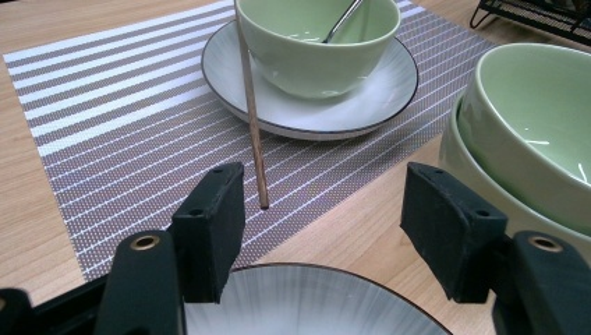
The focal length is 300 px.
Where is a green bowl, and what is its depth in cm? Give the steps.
Location: (317, 70)
Endpoints: (250, 49), (385, 49)
Apparent span = 385 - 250 = 135 px
Real span ≈ 9.5 cm
Distance = focal length * real span / apparent span = 300 * 9.5 / 135 = 21.1 cm
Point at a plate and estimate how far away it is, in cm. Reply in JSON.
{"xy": [304, 299], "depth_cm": 13.9}
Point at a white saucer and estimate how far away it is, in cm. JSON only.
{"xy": [339, 117], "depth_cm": 24.7}
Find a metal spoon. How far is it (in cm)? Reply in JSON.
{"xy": [347, 16], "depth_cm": 25.5}
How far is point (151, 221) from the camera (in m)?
0.187
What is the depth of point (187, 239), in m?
0.070
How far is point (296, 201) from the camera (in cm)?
20.3
